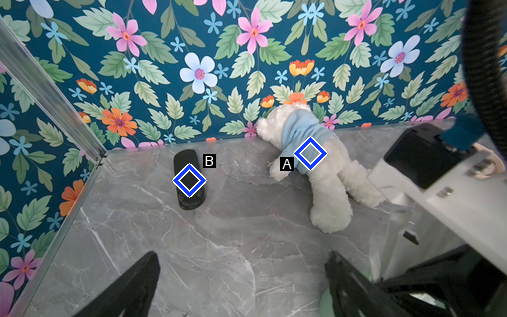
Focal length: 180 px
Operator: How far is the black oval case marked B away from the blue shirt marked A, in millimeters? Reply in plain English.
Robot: Estimated: 271 mm.
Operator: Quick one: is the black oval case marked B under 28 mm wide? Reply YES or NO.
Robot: NO
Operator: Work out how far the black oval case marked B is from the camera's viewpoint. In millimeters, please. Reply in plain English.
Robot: About 406 mm from the camera.
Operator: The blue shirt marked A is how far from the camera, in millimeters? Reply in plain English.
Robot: The camera is 370 mm from the blue shirt marked A.
